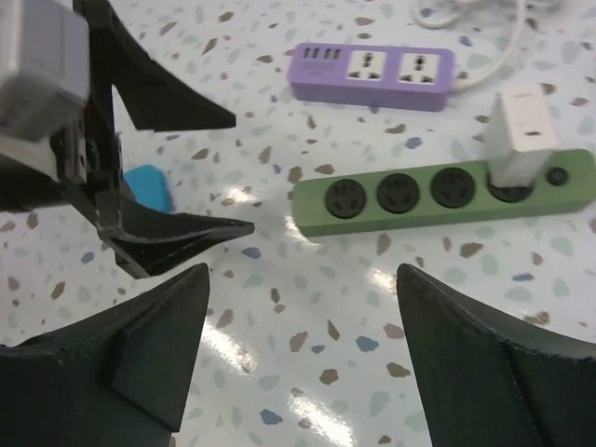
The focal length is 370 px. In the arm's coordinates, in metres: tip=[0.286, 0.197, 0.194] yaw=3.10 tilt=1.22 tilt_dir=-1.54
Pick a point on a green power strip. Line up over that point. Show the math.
Green power strip: pixel (568, 197)
Where the gripper would land: (349, 318)
Offset right in the image ≈ 0.179 m
Offset up in the image ≈ 0.085 m
Image right, in the arm's axes = (cos(yaw), sin(yaw)) = (cos(3.10), sin(3.10)) = (-0.999, 0.042)
Image up, in the arm's axes = (-sin(yaw), cos(yaw)) = (-0.042, -0.999)
Move = offset right * image right + offset up * image up = 0.179 * (-0.999, 0.042) + 0.085 * (-0.042, -0.999) = (-0.182, -0.077) m
Target = tip + move = (0.286, 0.197) + (-0.182, -0.077) = (0.104, 0.120) m
Distance to move = sqrt((-0.182)^2 + (-0.077)^2) = 0.198 m
Already lined up (within 0.02 m)? 0.198 >= 0.02, so no
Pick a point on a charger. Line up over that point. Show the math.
Charger: pixel (520, 137)
Where the gripper would land: (349, 318)
Offset right in the image ≈ 0.130 m
Offset up in the image ≈ 0.107 m
Image right, in the arm's axes = (cos(yaw), sin(yaw)) = (cos(3.10), sin(3.10)) = (-0.999, 0.042)
Image up, in the arm's axes = (-sin(yaw), cos(yaw)) = (-0.042, -0.999)
Move = offset right * image right + offset up * image up = 0.130 * (-0.999, 0.042) + 0.107 * (-0.042, -0.999) = (-0.134, -0.101) m
Target = tip + move = (0.286, 0.197) + (-0.134, -0.101) = (0.152, 0.096) m
Distance to move = sqrt((-0.134)^2 + (-0.101)^2) = 0.168 m
Already lined up (within 0.02 m)? 0.168 >= 0.02, so no
